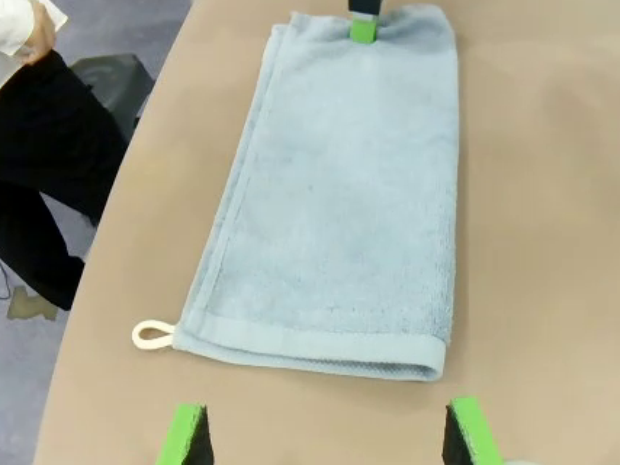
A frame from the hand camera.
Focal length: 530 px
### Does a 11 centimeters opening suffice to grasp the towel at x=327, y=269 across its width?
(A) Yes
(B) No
(B) No

